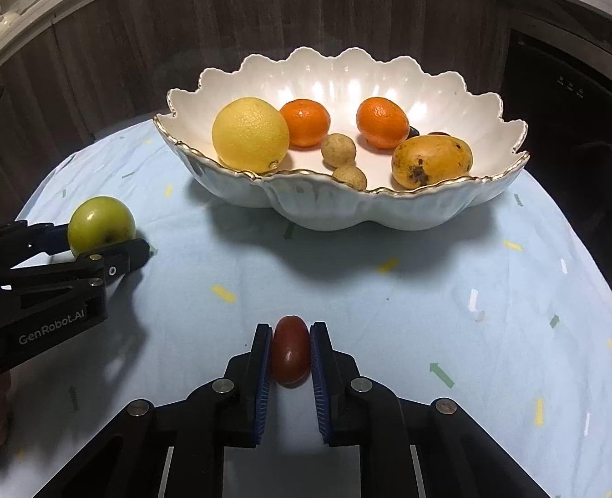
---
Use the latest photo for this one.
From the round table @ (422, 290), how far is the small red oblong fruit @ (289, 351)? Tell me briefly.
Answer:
I get 8.1 centimetres.
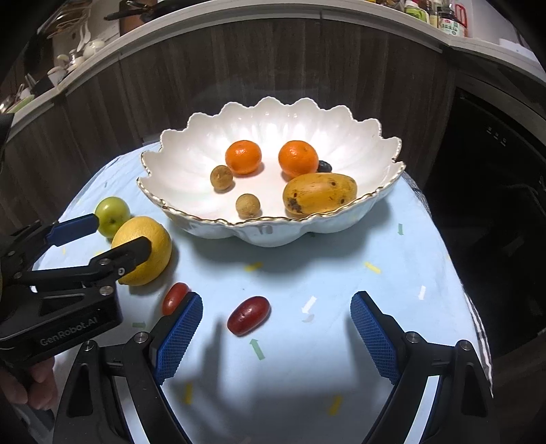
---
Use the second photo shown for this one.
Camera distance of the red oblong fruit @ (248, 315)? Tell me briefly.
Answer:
Roughly 13.3 centimetres from the viewpoint.
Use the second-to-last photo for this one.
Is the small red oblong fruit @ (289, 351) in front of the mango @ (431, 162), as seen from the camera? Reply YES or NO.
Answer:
YES
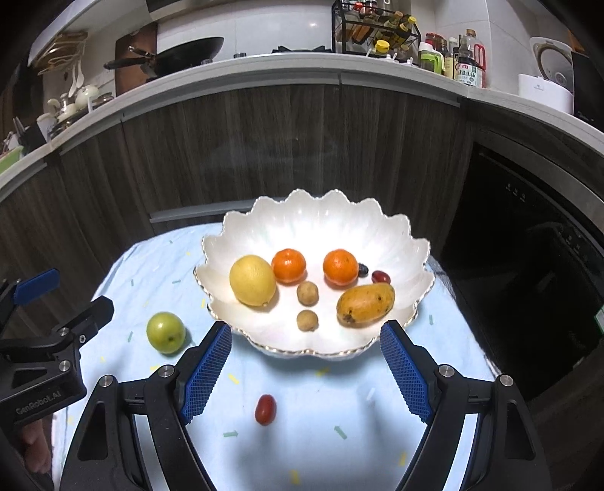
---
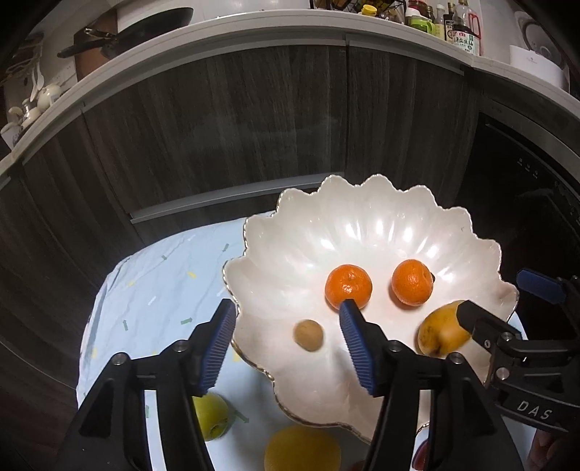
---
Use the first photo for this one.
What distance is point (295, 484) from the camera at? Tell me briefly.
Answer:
Point (295, 484) sits about 8.4 centimetres away.
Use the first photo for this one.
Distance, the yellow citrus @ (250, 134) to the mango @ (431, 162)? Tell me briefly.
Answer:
Roughly 11.7 centimetres.
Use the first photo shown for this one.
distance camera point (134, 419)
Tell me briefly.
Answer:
About 5.4 centimetres.
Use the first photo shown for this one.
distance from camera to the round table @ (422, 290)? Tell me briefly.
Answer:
Close to 14.4 centimetres.
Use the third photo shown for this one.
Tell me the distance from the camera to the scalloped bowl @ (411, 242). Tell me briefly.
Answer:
Somewhere near 28.8 centimetres.
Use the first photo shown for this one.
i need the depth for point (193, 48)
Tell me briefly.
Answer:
That's 41.0 centimetres.
